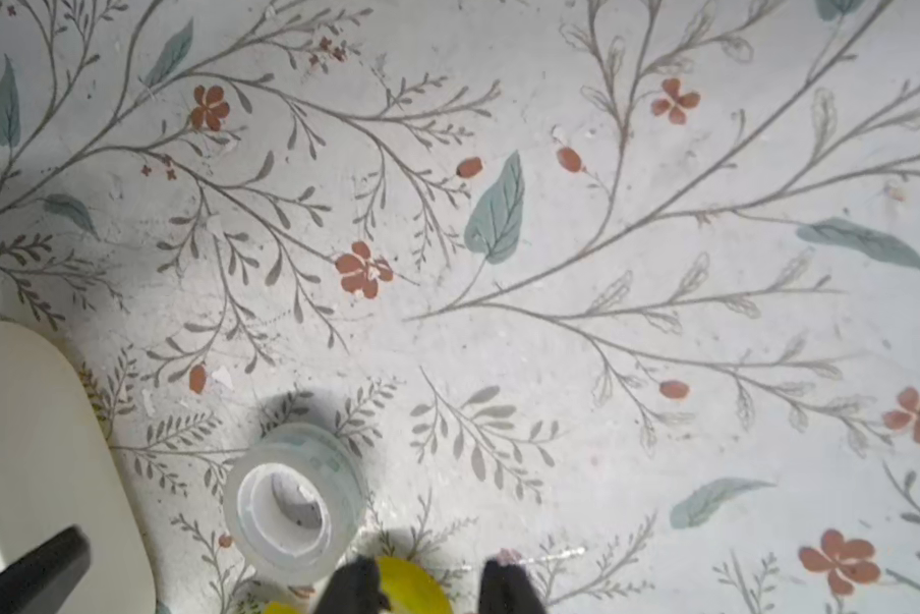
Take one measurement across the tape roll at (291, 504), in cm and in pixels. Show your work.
Physical size ≈ 4.9 cm
Edge pixels: (241, 551), (352, 457)
Size in pixels = √((352 - 241)² + (551 - 457)²) = 145 px
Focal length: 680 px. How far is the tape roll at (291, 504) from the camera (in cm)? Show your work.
Distance from the camera = focal length × physical size / size in pixels = 680 × 4.9 / 145 = 23.0 cm
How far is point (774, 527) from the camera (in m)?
0.204
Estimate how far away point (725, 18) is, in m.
0.189
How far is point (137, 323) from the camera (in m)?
0.262
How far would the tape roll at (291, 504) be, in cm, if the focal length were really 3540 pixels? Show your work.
Distance from the camera = focal length × physical size / size in pixels = 3540 × 4.9 / 145 = 119.6 cm
